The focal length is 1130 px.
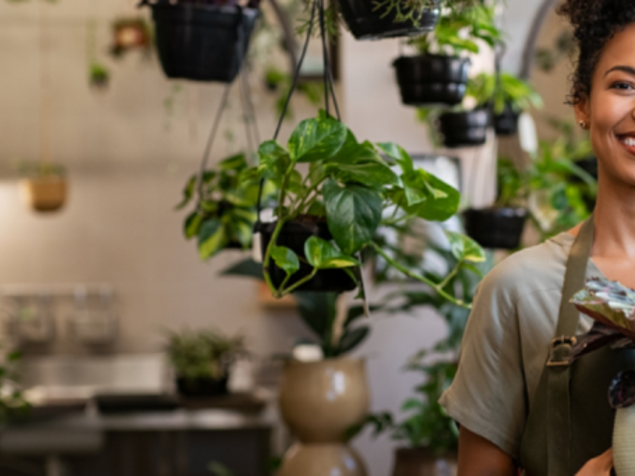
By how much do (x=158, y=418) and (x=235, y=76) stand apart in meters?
4.16

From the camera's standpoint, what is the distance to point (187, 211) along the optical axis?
6.58 metres

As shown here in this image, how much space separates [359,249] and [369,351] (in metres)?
2.77

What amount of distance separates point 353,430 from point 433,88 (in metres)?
1.47

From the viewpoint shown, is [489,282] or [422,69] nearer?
[489,282]

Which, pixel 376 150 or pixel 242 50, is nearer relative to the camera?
pixel 376 150

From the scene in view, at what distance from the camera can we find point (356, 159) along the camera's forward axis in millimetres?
1587

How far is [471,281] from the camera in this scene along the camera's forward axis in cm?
333

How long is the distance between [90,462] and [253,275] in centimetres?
322

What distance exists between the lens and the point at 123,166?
24.0ft

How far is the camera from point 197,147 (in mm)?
7246

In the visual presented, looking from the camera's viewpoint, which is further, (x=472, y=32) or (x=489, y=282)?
(x=472, y=32)

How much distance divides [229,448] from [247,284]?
5.37 feet

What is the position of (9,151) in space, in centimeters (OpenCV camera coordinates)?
(-191, -54, 731)

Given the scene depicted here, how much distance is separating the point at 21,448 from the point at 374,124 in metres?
2.85

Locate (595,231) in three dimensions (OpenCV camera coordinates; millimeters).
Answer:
(309, -8, 1234)

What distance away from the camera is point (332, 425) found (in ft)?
11.3

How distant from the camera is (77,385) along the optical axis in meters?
7.16

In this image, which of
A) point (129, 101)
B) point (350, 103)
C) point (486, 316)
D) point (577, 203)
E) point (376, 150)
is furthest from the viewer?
point (129, 101)

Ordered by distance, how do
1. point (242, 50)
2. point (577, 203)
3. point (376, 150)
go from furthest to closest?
point (577, 203)
point (242, 50)
point (376, 150)

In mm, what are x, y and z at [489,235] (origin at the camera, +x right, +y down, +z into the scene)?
(432, -7, 2812)

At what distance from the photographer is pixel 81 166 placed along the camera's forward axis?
7.32 metres

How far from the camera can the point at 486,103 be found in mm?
3188
